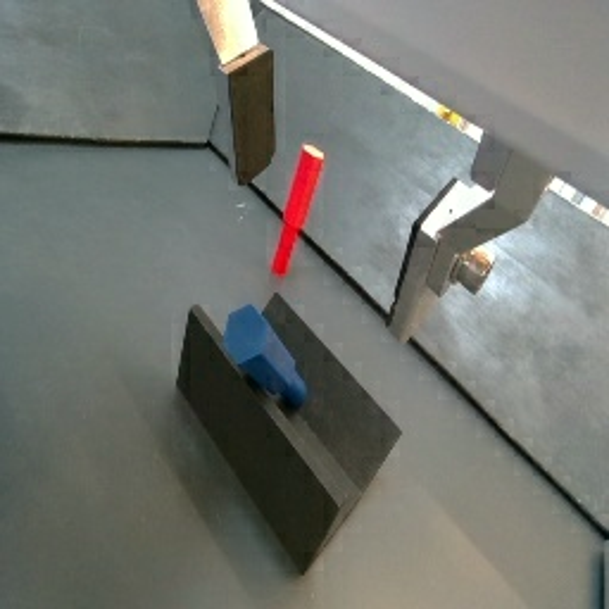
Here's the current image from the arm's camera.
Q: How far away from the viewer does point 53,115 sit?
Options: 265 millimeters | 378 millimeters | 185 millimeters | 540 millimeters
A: 378 millimeters
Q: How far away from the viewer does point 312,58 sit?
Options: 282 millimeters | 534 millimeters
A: 534 millimeters
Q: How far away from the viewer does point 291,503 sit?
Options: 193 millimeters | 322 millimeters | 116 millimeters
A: 193 millimeters
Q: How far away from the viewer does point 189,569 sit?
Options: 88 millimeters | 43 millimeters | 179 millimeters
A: 179 millimeters
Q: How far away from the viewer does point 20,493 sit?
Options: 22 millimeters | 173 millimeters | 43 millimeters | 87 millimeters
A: 173 millimeters
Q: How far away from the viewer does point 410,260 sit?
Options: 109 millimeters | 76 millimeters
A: 109 millimeters
